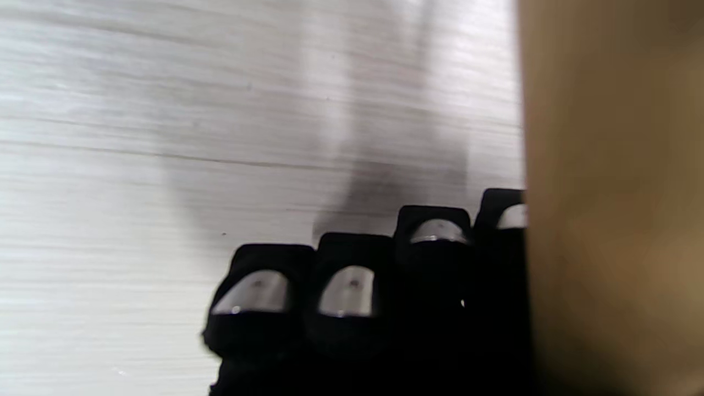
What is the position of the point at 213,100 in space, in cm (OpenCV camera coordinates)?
(-4.4, -2.9, 9.1)

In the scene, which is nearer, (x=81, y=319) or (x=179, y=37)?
(x=179, y=37)

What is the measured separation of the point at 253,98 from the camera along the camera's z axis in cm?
9.4

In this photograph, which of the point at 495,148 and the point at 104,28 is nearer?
the point at 104,28

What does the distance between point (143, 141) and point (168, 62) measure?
0.026m

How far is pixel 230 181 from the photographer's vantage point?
0.105 metres

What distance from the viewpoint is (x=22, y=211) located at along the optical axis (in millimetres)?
94

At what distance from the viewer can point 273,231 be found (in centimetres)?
12.0

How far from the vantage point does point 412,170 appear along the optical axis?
4.77 inches

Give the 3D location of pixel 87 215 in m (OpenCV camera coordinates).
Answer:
(-0.091, 0.006, 0.099)

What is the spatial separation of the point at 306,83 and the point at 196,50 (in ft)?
0.103

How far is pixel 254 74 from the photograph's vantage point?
0.090 metres

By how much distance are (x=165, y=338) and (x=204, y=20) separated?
0.434 ft

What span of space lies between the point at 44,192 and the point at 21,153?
1.3cm

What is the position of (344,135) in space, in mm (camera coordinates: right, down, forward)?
(-5, -22, 106)

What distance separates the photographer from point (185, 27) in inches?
3.17

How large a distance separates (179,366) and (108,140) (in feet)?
0.378

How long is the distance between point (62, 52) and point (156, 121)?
2.6 centimetres

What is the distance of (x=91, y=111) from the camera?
8.5 centimetres

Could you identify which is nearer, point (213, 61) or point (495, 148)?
point (213, 61)

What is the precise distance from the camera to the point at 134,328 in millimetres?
128
